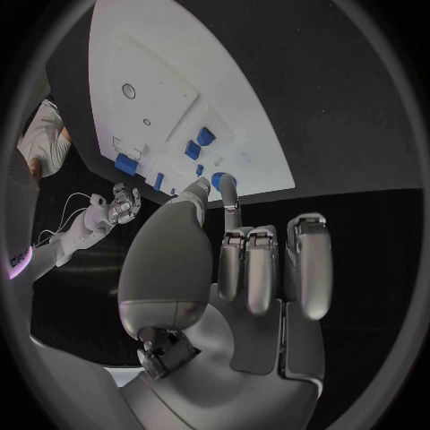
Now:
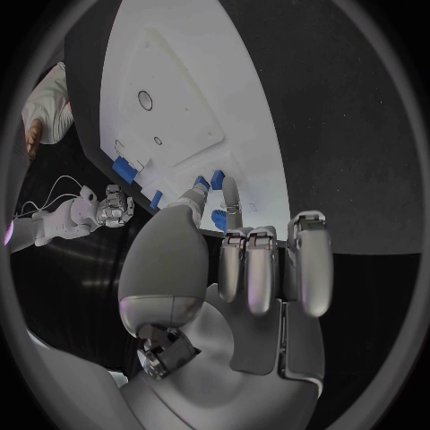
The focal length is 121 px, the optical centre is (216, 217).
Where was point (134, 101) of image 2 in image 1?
[120, 96]
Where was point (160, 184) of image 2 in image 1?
[159, 165]
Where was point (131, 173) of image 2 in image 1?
[132, 165]
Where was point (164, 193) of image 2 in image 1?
[165, 174]
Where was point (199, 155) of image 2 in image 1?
[184, 121]
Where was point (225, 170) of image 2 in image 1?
[208, 124]
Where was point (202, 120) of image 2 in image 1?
[177, 87]
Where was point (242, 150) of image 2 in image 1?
[218, 101]
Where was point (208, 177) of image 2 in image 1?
[196, 139]
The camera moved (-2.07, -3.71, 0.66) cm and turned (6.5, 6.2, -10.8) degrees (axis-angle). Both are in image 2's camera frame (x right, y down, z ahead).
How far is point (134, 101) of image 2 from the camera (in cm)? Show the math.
Same point in image 1: (120, 96)
Lens distortion: too large to triangulate
Depth: about 10.0 cm
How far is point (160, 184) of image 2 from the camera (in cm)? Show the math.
Same point in image 1: (159, 165)
Lens distortion: too large to triangulate
Depth: about 24.8 cm
